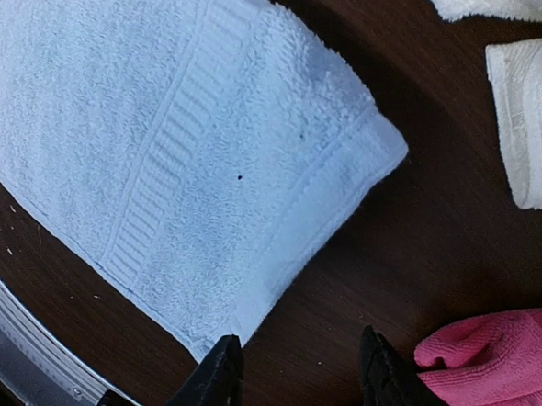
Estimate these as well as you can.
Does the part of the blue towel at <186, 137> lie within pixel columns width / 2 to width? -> no
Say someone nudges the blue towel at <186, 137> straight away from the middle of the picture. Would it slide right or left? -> left
